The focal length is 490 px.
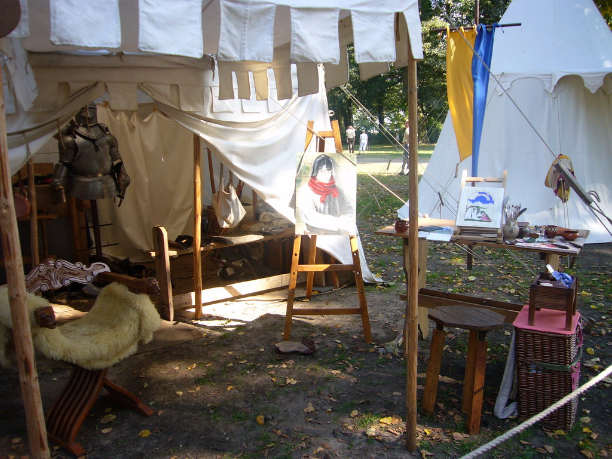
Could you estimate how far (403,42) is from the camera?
9.89ft

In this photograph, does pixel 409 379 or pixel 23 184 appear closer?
pixel 409 379

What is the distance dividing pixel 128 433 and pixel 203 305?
2.13m

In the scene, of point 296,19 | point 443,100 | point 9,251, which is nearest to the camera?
point 9,251

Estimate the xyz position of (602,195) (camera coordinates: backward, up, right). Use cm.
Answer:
(-742, 52, 452)

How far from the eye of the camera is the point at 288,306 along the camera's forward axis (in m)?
4.12

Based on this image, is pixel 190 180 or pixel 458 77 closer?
pixel 458 77

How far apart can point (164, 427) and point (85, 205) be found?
364 centimetres

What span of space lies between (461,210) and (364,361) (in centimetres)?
140

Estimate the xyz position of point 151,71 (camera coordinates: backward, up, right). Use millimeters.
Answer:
(-3908, 1269, -1240)

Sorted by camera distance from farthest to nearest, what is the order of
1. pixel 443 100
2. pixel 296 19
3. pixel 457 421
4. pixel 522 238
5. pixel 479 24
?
pixel 443 100 > pixel 479 24 > pixel 522 238 > pixel 457 421 > pixel 296 19

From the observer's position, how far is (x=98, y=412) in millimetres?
3133

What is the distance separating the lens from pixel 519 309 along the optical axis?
3.51 m

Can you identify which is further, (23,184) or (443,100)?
(443,100)

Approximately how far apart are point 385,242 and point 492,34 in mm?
3730

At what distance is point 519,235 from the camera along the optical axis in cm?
364

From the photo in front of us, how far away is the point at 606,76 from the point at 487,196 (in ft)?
15.1

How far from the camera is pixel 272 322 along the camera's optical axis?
4.59 meters

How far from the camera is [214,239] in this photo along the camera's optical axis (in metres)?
5.08

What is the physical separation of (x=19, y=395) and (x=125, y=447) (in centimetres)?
108

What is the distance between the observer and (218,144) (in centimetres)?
445

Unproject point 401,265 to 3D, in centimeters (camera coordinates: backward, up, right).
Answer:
(-638, -47, 126)

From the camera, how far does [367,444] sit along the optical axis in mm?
2770
